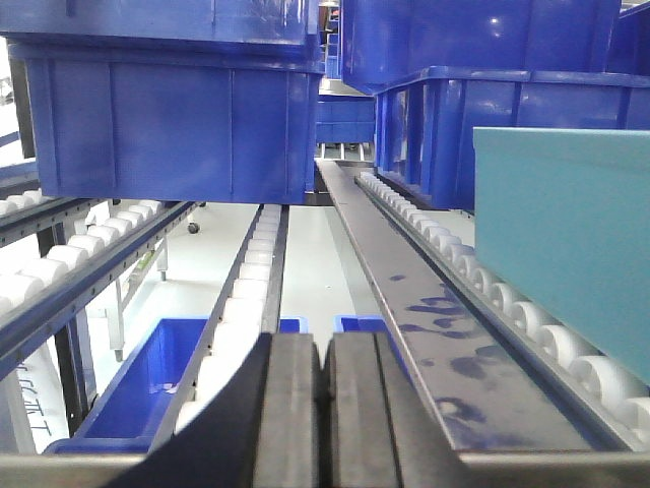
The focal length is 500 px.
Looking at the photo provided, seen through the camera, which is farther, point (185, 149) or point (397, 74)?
point (397, 74)

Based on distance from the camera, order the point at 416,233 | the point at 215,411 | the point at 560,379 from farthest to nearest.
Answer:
1. the point at 416,233
2. the point at 560,379
3. the point at 215,411

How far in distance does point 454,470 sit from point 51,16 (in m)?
0.56

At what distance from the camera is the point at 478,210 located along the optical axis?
1.265 ft

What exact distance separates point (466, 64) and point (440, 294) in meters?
0.56

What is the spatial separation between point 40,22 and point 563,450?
55.6 cm

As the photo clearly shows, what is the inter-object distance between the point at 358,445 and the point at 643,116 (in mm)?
606

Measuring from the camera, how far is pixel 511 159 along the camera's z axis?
1.117 feet

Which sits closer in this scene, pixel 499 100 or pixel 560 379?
pixel 560 379

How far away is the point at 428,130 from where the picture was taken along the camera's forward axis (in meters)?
0.61

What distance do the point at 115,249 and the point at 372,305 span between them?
0.26 meters

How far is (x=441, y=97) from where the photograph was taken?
0.57 metres

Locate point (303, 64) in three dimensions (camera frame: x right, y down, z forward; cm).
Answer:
(-1.1, -17.7, 56.7)

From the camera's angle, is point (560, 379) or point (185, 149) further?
point (185, 149)

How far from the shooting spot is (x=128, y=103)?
57.6cm

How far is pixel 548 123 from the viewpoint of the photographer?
0.58 metres

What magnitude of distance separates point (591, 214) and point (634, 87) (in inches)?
16.10

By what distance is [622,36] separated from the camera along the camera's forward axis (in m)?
0.91

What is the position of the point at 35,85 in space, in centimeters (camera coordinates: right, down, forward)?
(-31.0, -15.1, 56.5)

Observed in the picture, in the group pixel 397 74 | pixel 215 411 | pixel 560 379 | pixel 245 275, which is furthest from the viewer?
pixel 397 74

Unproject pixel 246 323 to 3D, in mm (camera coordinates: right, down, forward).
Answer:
(-40, 62, 303)

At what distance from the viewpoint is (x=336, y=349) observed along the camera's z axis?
9.8 centimetres

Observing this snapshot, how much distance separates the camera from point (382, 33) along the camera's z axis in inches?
31.87
